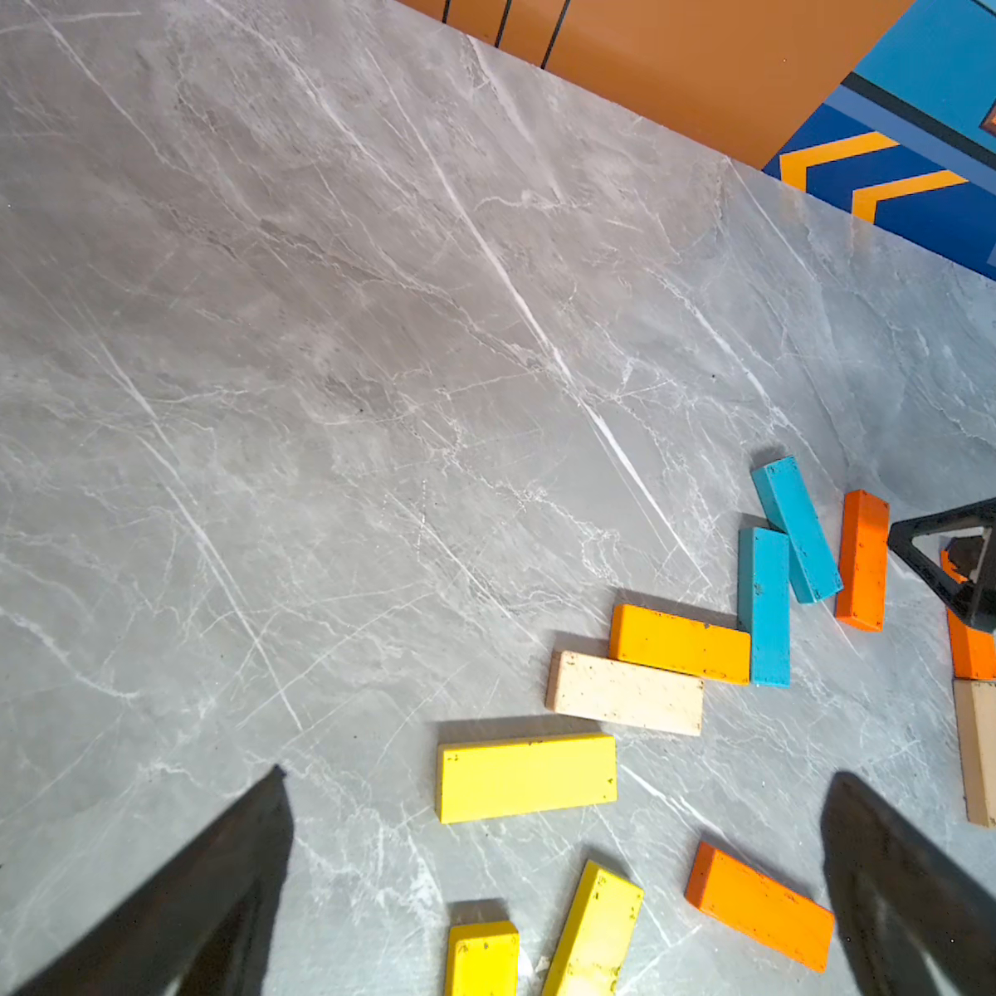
L/R of the yellow plank located at column 665, row 641 w.r.t. gripper: Right
required lateral move for the orange block located at column 731, row 890: Right
the yellow plank located at column 665, row 641 approach depth from fingertips: 7.1 inches
axial distance tip to the orange block located at column 731, row 890: 4.3 inches
